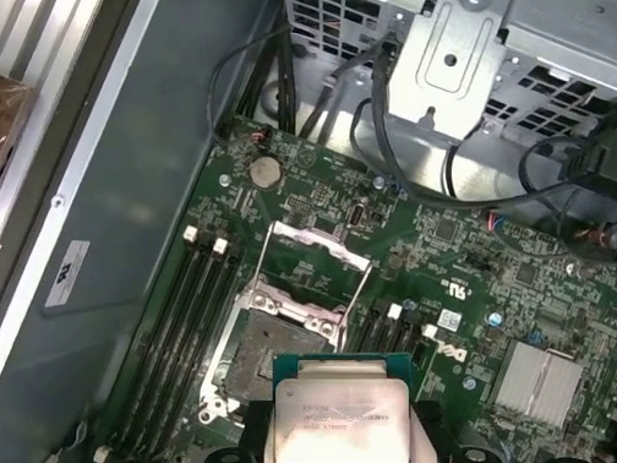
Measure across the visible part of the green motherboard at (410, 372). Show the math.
Real size: about 29.9 cm
Opposite edges: (159, 276), (597, 444)
Apparent size = sqrt((597 - 159)^2 + (444 - 276)^2) = 469 px
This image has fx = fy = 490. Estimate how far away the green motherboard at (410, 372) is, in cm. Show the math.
Depth = focal length * real size / apparent size = 490 * 29.9 / 469 = 31.2 cm
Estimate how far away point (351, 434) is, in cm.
15.4
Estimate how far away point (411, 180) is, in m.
0.330
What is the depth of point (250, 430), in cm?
13.3
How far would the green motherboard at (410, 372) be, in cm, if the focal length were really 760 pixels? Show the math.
Depth = focal length * real size / apparent size = 760 * 29.9 / 469 = 48.5 cm
